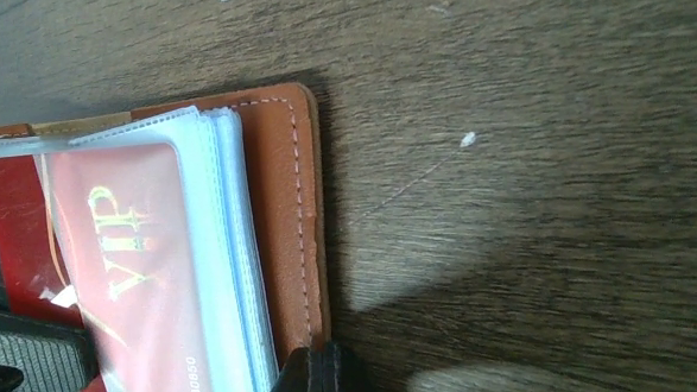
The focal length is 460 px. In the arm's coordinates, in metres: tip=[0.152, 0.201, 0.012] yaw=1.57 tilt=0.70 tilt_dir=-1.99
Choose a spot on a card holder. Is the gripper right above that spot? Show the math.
Card holder: at (288, 197)
Where the gripper would land: (334, 367)
Offset right in the image ≈ -0.007 m
Offset up in the image ≈ 0.037 m
Image right, in the arm's axes = (cos(yaw), sin(yaw)) = (cos(1.57), sin(1.57)) = (0.001, 1.000)
Image up, in the arm's axes = (-sin(yaw), cos(yaw)) = (-1.000, 0.001)
Move = offset right * image right + offset up * image up = -0.007 * (0.001, 1.000) + 0.037 * (-1.000, 0.001) = (-0.037, -0.007) m
New position = tip + move = (0.152, 0.201) + (-0.037, -0.007) = (0.115, 0.194) m
Length of the move = sqrt((-0.037)^2 + (-0.007)^2) = 0.038 m
Lined up (within 0.02 m)? 0.038 >= 0.02, so no
